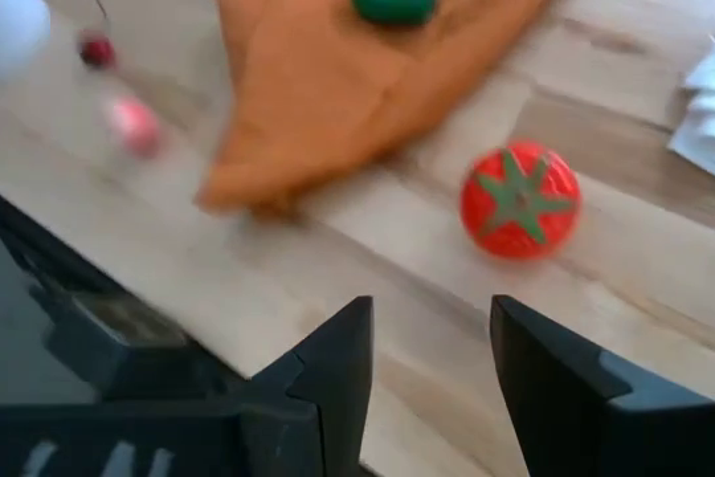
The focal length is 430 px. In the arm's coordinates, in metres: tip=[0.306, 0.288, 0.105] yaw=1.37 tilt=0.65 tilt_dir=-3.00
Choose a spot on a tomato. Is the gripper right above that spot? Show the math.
Tomato: at (519, 198)
Going straight down, the gripper lands at: (475, 330)
Error right in the image ≈ 0.024 m
Error up in the image ≈ 0.053 m
Image right, in the arm's axes = (cos(yaw), sin(yaw)) = (cos(1.37), sin(1.37)) = (0.199, 0.980)
Image up, in the arm's axes = (-sin(yaw), cos(yaw)) = (-0.980, 0.199)
Move = error right × image right + error up × image up = 0.024 × (0.199, 0.980) + 0.053 × (-0.980, 0.199) = (-0.047, 0.034) m
Target = tip + move = (0.306, 0.288) + (-0.047, 0.034) = (0.259, 0.322) m
Distance to move = √((-0.047)² + 0.034²) = 0.058 m
Lined up (within 0.02 m)? 0.058 ≥ 0.02, so no
